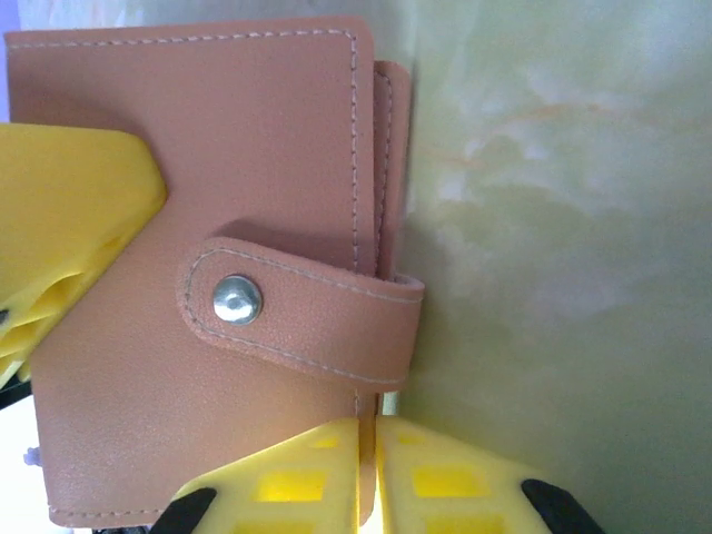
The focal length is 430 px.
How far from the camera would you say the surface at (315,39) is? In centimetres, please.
Approximately 7.9 centimetres.
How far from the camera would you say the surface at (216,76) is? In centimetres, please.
Approximately 8.2 centimetres.
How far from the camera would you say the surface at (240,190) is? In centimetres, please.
Approximately 8.4 centimetres.
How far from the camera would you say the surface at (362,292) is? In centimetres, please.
Approximately 7.6 centimetres.
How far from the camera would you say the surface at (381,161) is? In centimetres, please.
Approximately 8.3 centimetres.
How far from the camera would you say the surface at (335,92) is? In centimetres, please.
Approximately 7.9 centimetres.
